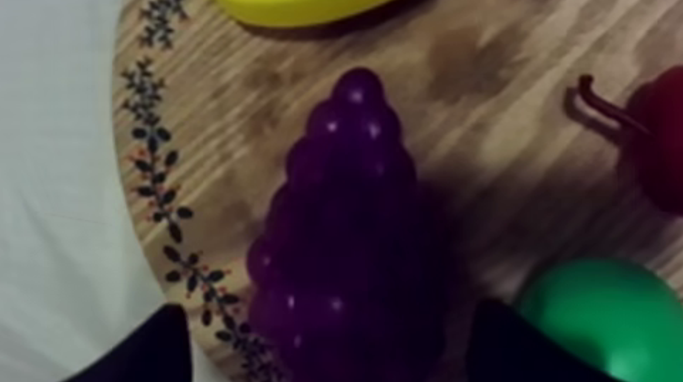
Q1. Is point [43, 125] further away from the camera than the board near [506, 51]? Reply YES or NO.
A1. YES

Q2. Work out how much farther point [186, 6] lies from the camera than the grapes near [344, 266] does.
A2. 5cm

Q3. If I drew a straight line from point [557, 124] to the board near [506, 51], how long would it be?
A3. 3cm

Q4. Check if point [46, 192] is closer to camera than point [557, 124]. Reply YES or NO.
A4. NO

